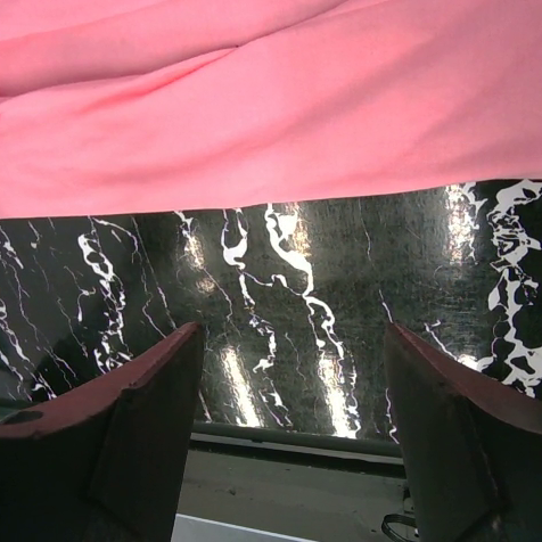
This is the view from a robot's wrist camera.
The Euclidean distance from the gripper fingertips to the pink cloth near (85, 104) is 231 millimeters.
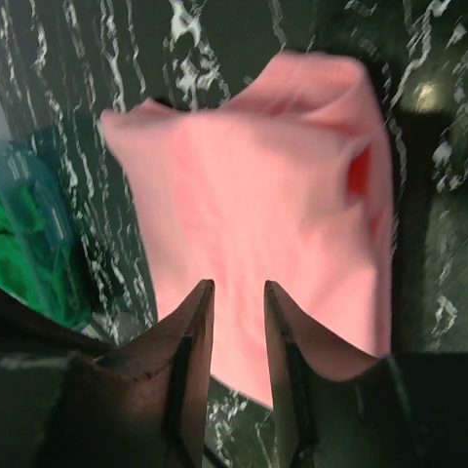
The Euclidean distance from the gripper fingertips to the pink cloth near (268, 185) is 57 millimeters.
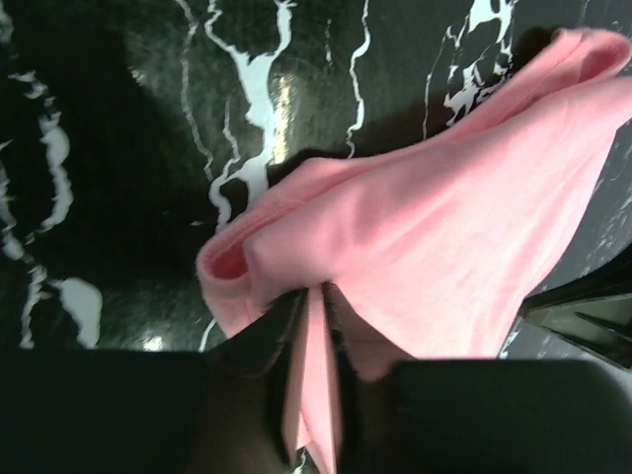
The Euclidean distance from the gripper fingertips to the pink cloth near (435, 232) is 70 millimeters.
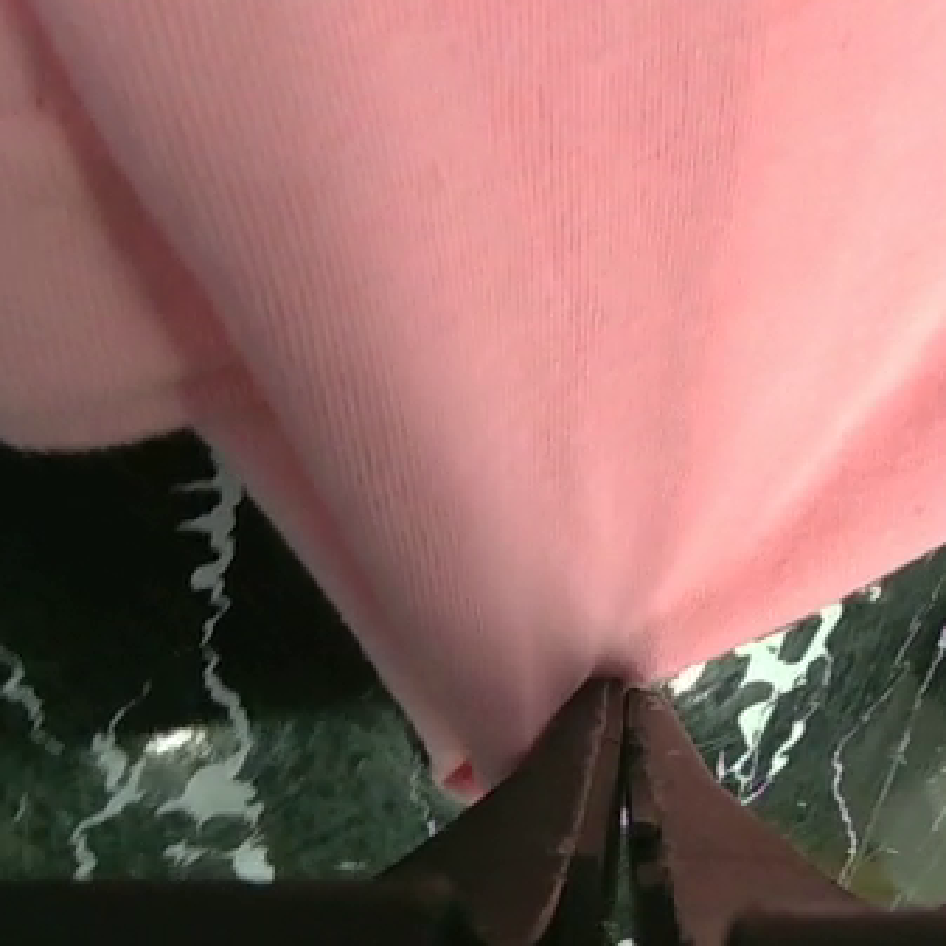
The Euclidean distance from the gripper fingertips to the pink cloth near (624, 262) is 63 millimeters.
